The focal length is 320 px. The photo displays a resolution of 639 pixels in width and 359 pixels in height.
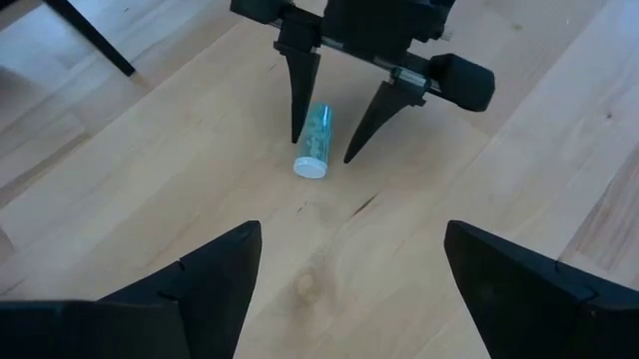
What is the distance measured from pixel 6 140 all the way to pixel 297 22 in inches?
12.52

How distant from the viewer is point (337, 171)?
0.928ft

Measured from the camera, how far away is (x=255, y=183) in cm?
28.3

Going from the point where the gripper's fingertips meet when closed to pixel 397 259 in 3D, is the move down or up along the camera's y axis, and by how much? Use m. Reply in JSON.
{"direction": "down", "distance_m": 0.041}

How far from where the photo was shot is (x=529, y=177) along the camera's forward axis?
10.62 inches

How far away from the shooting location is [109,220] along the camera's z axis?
279 mm

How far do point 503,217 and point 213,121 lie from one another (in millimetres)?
271

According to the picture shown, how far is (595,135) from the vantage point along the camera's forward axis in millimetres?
280

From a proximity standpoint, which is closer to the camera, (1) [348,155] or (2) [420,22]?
(2) [420,22]

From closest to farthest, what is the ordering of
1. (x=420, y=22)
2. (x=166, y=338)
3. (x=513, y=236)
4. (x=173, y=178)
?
(x=166, y=338) < (x=420, y=22) < (x=513, y=236) < (x=173, y=178)

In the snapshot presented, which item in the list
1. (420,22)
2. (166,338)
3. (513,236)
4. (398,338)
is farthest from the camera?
(513,236)

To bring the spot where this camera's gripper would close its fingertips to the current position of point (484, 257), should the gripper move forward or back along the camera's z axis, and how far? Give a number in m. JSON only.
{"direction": "back", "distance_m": 0.026}

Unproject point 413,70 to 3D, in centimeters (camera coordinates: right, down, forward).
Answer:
(6.5, -8.0, 22.9)

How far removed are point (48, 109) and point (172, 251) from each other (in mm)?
215

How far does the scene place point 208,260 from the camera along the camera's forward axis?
7.5cm

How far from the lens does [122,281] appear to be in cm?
25.9

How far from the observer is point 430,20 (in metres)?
0.179

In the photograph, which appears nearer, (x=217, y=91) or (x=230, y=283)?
(x=230, y=283)

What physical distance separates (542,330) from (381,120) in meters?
0.195

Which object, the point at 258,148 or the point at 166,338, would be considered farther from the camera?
the point at 258,148

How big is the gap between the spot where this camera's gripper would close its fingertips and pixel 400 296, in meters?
0.156

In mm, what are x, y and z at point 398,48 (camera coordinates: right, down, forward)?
(48, -85, 203)

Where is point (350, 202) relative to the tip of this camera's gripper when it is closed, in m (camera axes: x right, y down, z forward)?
(0.014, -0.002, 0.162)

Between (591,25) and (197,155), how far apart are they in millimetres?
412

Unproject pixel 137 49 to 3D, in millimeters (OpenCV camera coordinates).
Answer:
(-203, -146, 350)

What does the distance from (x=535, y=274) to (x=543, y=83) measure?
308mm

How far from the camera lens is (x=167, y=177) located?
0.291m
